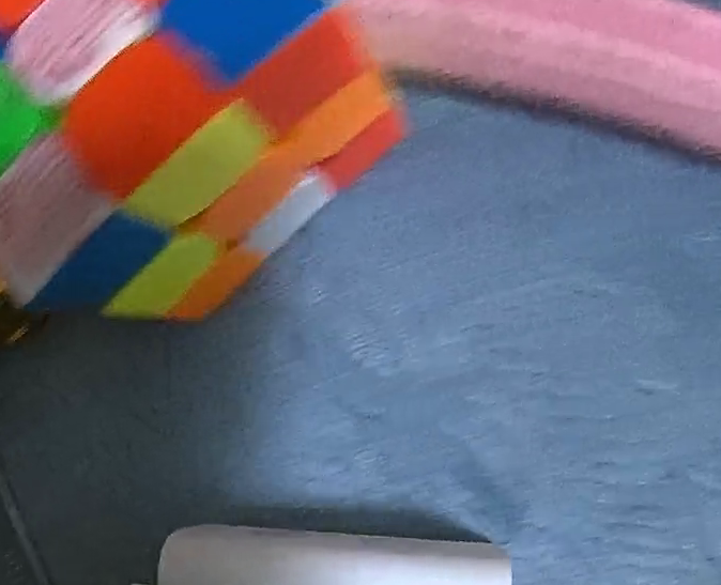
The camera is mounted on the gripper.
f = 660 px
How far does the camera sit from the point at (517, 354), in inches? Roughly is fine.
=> 5 in
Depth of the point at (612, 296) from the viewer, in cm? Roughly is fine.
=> 12 cm
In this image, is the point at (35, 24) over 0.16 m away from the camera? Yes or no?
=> no
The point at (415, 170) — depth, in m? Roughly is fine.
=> 0.13 m
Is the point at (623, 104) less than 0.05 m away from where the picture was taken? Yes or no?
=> no
